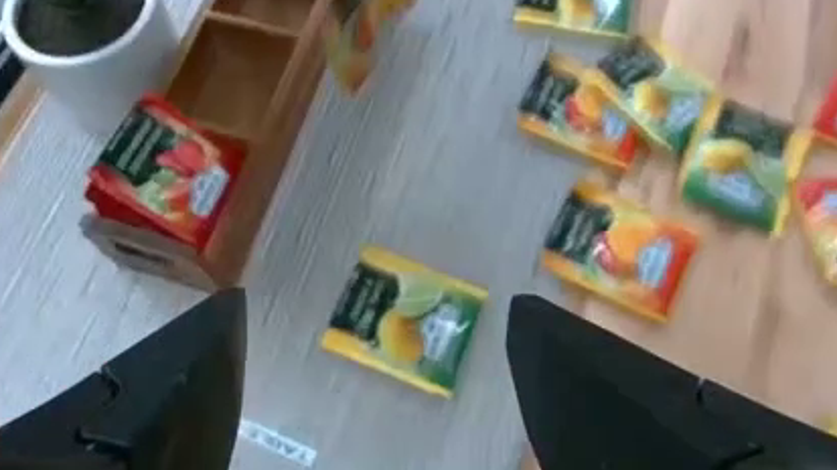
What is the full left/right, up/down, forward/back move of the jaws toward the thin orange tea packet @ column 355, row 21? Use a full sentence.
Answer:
The displacement from the fingertips to the thin orange tea packet @ column 355, row 21 in the end-effector frame is 0.0 in to the left, 1.4 in up and 7.8 in forward.
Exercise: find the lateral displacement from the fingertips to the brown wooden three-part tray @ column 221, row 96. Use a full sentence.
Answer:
The TCP must translate sideways to align with the brown wooden three-part tray @ column 221, row 96, by 3.3 in to the left.
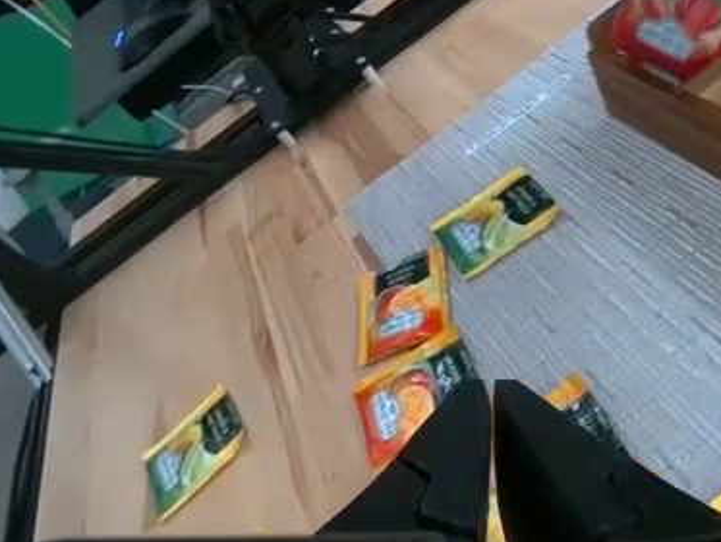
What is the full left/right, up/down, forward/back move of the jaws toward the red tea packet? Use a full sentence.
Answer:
The displacement from the fingertips to the red tea packet in the end-effector frame is 4.9 in to the right, 3.5 in up and 11.1 in forward.
